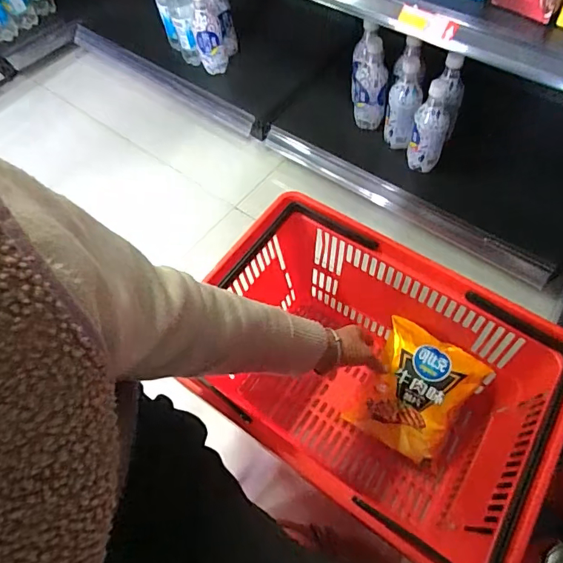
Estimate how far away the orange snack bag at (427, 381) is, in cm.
71.4
